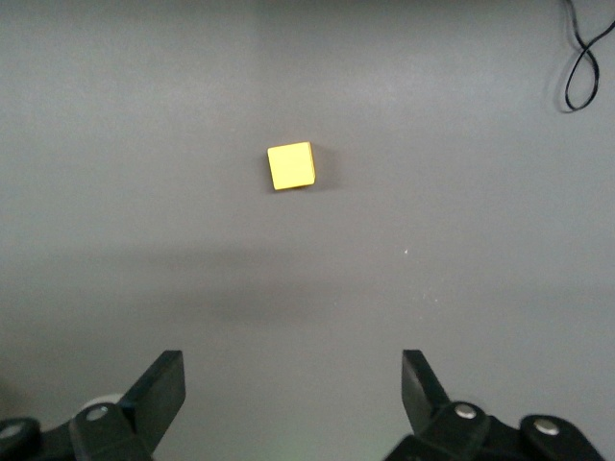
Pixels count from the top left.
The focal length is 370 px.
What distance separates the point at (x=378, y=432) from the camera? about 588 mm
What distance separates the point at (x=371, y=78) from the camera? about 465 mm
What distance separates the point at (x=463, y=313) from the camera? about 535 mm
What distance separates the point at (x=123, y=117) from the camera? about 485 mm
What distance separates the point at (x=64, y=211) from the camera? about 518 mm
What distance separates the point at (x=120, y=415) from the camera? about 105 mm
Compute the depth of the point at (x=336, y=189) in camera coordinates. about 499 mm
